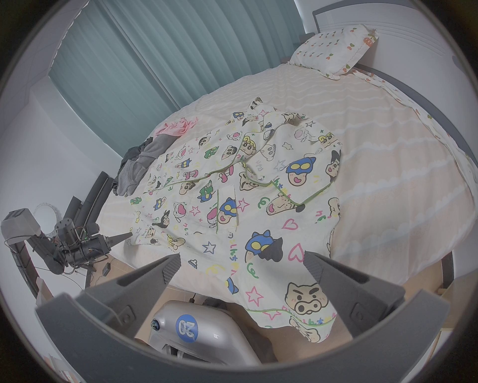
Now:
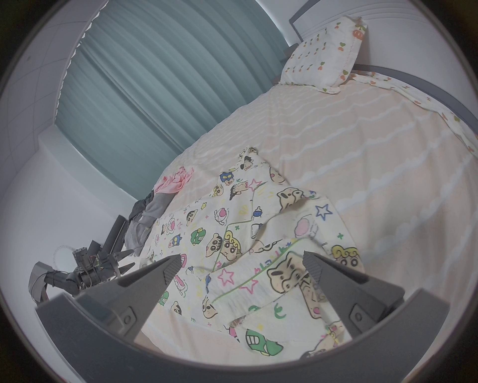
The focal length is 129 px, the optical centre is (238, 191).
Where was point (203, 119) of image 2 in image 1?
[206, 81]
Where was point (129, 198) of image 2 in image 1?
[114, 155]
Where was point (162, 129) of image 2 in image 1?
[162, 85]
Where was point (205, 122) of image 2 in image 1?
[207, 84]
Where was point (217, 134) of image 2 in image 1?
[221, 95]
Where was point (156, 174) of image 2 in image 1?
[146, 131]
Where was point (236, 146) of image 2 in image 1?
[245, 101]
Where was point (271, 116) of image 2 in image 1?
[279, 84]
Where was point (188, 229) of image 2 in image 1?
[200, 152]
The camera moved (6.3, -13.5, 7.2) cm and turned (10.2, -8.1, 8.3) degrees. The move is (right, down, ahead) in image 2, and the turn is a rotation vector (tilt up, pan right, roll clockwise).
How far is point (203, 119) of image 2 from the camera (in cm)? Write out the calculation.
In image 1: (206, 81)
Lens distortion: too large to triangulate
Depth ≈ 131.1 cm
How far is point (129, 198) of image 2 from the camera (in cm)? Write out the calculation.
In image 1: (114, 155)
Lens distortion: too large to triangulate
Depth ≈ 206.8 cm
